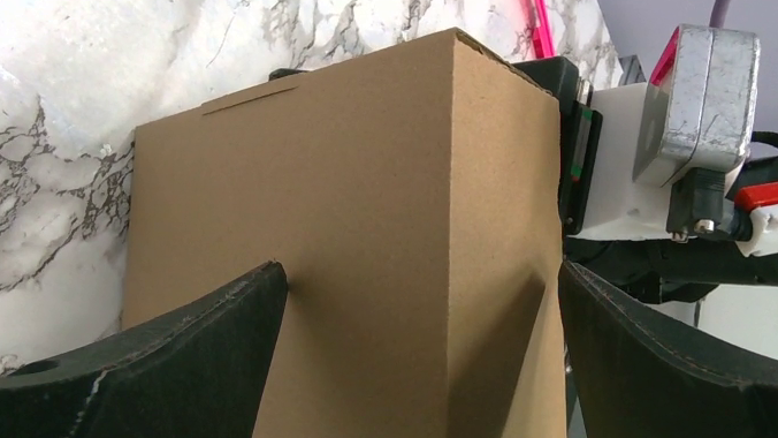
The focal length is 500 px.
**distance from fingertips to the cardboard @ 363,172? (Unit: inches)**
roughly 1.4 in

